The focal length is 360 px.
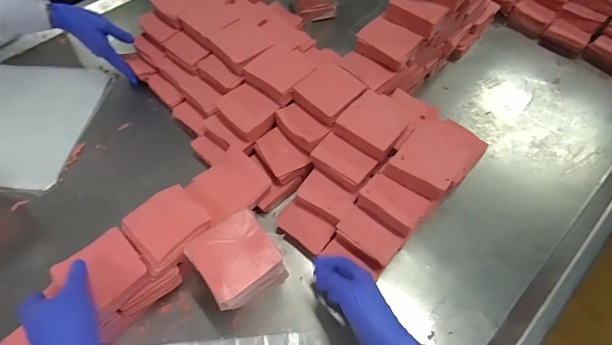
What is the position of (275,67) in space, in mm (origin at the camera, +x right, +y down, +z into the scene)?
(-52, -182, 629)

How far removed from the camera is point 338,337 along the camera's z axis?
52.4cm

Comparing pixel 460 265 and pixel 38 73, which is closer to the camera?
pixel 460 265

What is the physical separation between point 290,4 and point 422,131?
0.521m

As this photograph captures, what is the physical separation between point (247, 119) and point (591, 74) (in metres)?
0.781

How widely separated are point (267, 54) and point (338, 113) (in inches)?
7.49

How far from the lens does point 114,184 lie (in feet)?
2.177

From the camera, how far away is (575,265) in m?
0.567

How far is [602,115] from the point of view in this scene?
0.723 meters

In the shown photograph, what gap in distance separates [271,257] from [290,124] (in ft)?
0.747

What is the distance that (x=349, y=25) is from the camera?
851 mm

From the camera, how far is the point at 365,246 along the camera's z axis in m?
0.529

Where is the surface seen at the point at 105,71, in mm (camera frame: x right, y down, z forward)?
(-438, -222, 803)

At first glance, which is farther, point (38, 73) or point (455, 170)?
point (38, 73)

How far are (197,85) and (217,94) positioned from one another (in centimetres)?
5.1

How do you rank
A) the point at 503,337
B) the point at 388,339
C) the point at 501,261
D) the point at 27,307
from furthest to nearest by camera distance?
the point at 501,261 → the point at 503,337 → the point at 27,307 → the point at 388,339

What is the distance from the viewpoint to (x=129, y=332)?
53.3 centimetres

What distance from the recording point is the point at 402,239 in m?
0.535

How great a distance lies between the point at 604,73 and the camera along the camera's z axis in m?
0.799

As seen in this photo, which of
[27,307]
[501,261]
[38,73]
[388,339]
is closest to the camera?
[388,339]

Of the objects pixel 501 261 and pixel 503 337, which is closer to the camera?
pixel 503 337

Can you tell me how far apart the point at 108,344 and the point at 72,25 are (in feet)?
1.755

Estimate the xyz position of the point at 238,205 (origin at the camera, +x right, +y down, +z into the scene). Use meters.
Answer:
(-0.101, 0.049, 0.550)
